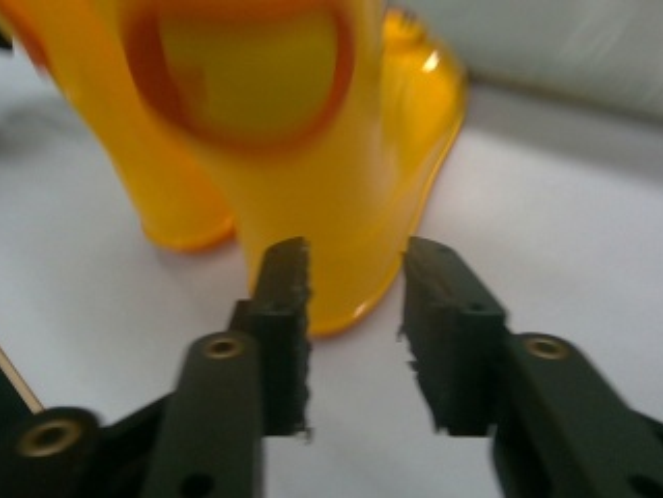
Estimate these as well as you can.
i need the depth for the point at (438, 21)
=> 13.9 in
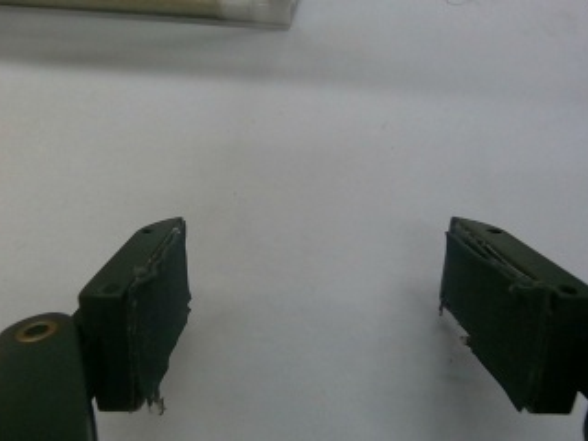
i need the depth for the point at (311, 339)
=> 4.6 in
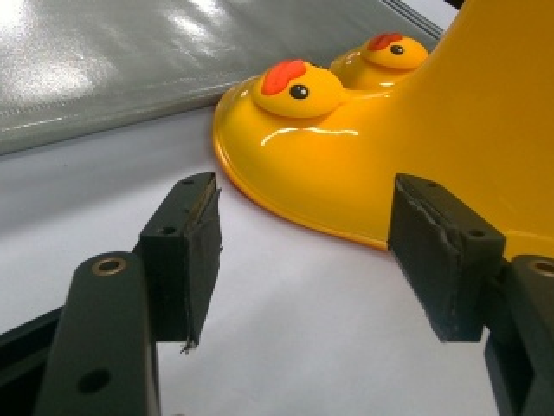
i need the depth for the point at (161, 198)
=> 7.1 in
